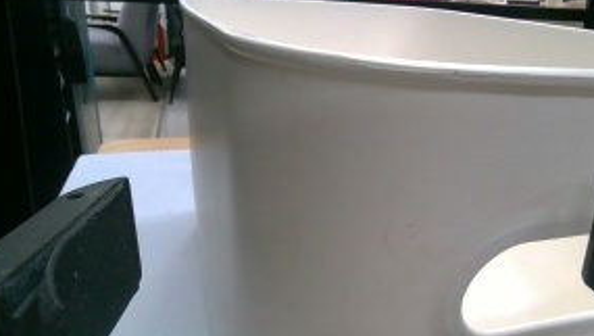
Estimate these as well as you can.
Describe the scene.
A large white container with a rounded handle opening fills most of the view, standing by a pale surface. Dark gripper parts show at the left and right edges. A grey chair with dark legs is in the background.
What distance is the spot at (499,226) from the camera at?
Approximately 9.5 cm.
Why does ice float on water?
Ice floats because it is less dense than liquid water.
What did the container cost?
Can't tell from the photo.
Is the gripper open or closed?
It's open.
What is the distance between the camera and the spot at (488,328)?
11.1 cm from the camera.
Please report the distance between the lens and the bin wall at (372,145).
The depth is 8.4 cm.
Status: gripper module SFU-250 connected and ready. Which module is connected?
The connected module is SFU-250.
